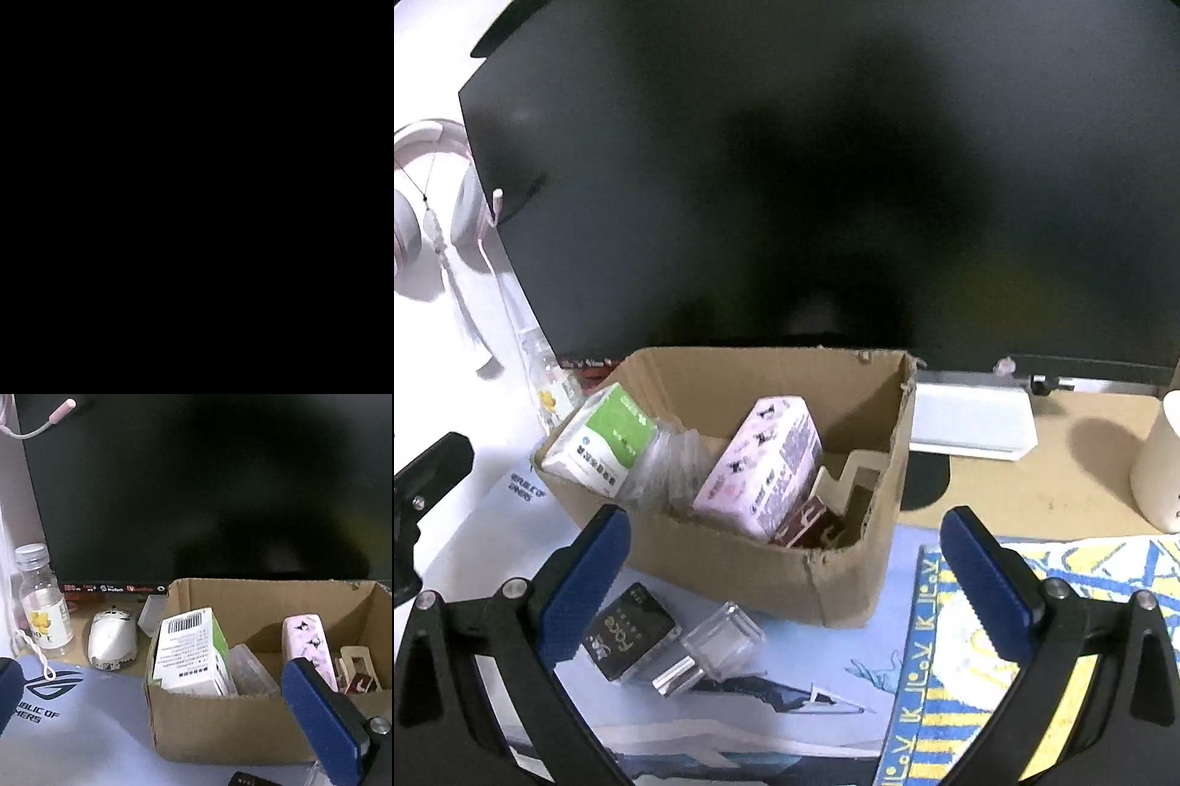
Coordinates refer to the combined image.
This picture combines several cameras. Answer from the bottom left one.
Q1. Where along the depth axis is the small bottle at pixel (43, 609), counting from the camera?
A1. 33.2 cm

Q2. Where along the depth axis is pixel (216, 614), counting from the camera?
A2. 33.8 cm

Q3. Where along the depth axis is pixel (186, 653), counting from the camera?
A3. 22.1 cm

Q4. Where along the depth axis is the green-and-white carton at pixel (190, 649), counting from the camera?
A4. 22.3 cm

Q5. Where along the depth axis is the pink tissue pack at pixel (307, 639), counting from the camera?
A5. 28.2 cm

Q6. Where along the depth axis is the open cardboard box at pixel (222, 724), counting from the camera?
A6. 20.2 cm

